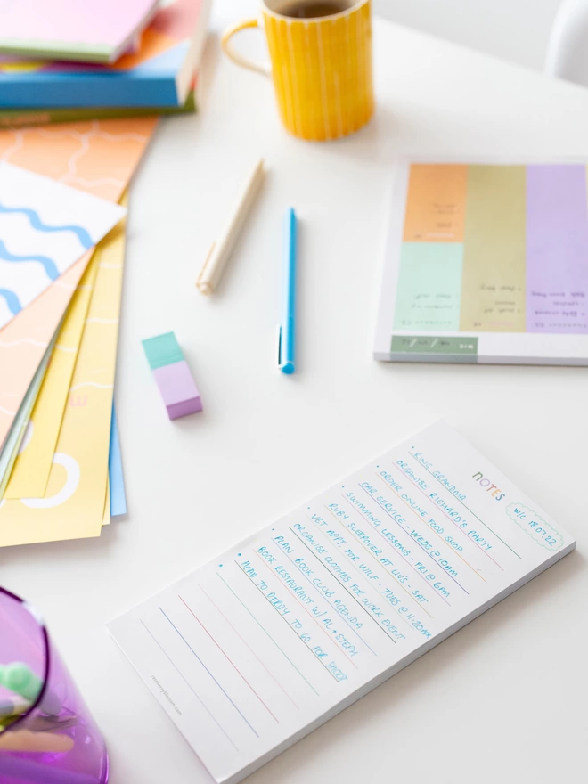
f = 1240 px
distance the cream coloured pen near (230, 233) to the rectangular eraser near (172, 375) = 0.125 meters
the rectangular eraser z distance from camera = 0.768 meters
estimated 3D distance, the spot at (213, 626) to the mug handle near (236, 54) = 0.457 meters
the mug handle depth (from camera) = 0.921 meters
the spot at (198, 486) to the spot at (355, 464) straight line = 0.093 meters
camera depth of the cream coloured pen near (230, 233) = 0.841 meters
